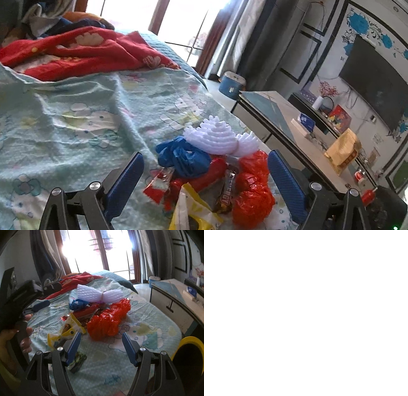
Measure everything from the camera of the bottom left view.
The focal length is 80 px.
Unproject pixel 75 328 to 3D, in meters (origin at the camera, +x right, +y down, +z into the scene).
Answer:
(-0.066, 0.037, 0.189)

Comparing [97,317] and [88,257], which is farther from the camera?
[88,257]

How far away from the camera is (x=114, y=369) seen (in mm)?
116

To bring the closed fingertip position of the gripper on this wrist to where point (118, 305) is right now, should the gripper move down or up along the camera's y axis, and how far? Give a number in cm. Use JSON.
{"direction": "up", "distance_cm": 5.8}

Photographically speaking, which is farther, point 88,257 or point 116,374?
point 88,257

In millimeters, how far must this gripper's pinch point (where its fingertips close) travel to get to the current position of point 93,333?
40

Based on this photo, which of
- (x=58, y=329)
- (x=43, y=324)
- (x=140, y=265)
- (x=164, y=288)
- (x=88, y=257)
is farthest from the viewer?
(x=140, y=265)

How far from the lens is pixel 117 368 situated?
0.12 meters

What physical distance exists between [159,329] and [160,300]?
0.71 meters

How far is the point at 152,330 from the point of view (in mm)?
159

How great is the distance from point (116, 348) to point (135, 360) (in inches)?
3.45

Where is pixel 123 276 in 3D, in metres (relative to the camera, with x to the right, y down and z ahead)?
(0.548, -0.940, 1.738)

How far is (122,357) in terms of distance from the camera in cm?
13.0

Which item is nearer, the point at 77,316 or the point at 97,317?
the point at 97,317

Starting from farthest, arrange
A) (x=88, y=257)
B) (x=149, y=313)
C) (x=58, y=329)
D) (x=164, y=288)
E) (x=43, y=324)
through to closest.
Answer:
(x=88, y=257)
(x=164, y=288)
(x=43, y=324)
(x=58, y=329)
(x=149, y=313)

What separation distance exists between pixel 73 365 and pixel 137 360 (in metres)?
0.12

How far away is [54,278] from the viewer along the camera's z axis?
101.0 cm

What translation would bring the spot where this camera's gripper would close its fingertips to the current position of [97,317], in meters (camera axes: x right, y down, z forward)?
(-0.009, -0.030, 0.041)

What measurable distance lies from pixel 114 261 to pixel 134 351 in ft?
6.17

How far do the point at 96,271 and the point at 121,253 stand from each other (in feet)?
2.58

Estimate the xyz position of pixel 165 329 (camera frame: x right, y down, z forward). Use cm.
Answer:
(16.5, 4.0, 14.9)

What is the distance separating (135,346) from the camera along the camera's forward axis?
0.08m

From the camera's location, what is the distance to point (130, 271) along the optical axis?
5.504ft

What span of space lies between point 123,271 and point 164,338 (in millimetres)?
1920

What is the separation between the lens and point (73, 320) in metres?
0.20

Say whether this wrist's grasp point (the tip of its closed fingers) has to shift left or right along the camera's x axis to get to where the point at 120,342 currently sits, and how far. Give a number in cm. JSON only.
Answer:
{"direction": "right", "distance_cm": 4.1}

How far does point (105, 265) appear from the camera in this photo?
143.7 centimetres
